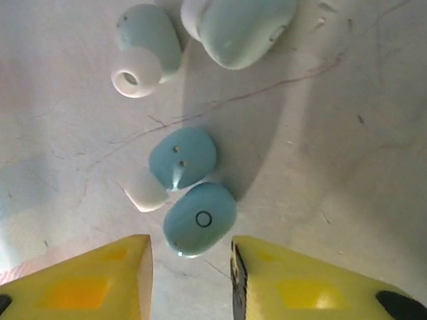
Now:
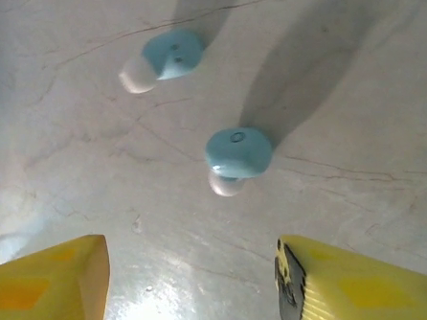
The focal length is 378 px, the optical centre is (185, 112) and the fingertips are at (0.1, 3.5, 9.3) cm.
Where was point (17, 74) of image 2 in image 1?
[58, 176]
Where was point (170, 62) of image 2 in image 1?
[176, 172]
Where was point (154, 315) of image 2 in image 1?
out of view
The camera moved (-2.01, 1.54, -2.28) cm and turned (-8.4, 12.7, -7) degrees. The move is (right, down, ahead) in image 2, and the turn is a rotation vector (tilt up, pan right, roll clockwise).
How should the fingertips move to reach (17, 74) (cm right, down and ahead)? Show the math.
In image 1: (58, 176)
Lens distortion: small
Corrected for the turn = (58, 176) rotated by (8.4, -12.7, 7) degrees = (-47, 101)
Shift in x = -47 - 17 = -64 px
Pixels from centre = -47 - 185 = -232 px
Depth = (focal length × move right - pixels from centre × move ahead) / shift = (378 × (-2.01) - (-232) × (-2.28)) / (-64) = (-759.78 - 528.96) / (-64) = -1288.74 / (-64) = 20.1 cm
Right of the camera = (x - centre x) × depth / focal length = (17 - 185) × 20.1 / 378 = -8.9 cm
Down from the camera = (y - centre y) × depth / focal length = (74 - 112) × 20.1 / 378 = -2.0 cm
Offset = (right, down, depth) - fingertips = (-8.9, -2.0, 20.1) - (0.1, 3.5, 9.3) = (-9.0, -5.5, 10.8) cm
Would the fingertips close on that exact spot? no
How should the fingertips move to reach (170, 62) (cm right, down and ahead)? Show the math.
In image 1: (176, 172)
Lens distortion: small
Corrected for the turn = (176, 172) rotated by (8.4, -12.7, 7) degrees = (87, 110)
Shift in x = 87 - 170 = -83 px
Pixels from centre = 87 - 185 = -98 px
Depth = (focal length × move right - pixels from centre × move ahead) / shift = (378 × (-2.01) - (-98) × (-2.28)) / (-83) = (-759.78 - 223.44) / (-83) = -983.22 / (-83) = 11.8 cm
Right of the camera = (x - centre x) × depth / focal length = (170 - 185) × 11.8 / 378 = -0.5 cm
Down from the camera = (y - centre y) × depth / focal length = (62 - 112) × 11.8 / 378 = -1.6 cm
Offset = (right, down, depth) - fingertips = (-0.5, -1.6, 11.8) - (0.1, 3.5, 9.3) = (-0.6, -5.1, 2.5) cm
Would the fingertips close on that exact spot? no
